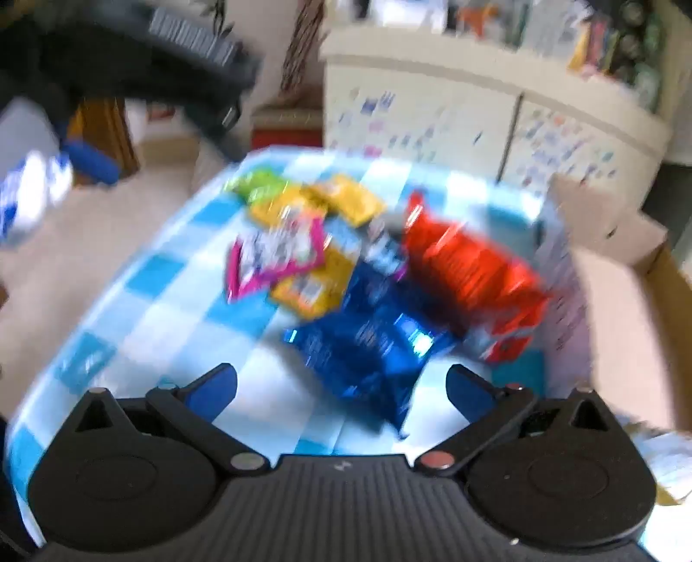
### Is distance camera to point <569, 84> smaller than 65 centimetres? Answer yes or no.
Yes

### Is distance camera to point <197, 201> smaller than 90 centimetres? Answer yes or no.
Yes

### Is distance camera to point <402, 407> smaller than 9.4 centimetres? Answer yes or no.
No

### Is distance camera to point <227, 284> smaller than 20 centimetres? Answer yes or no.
No

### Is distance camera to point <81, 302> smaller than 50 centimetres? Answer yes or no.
No

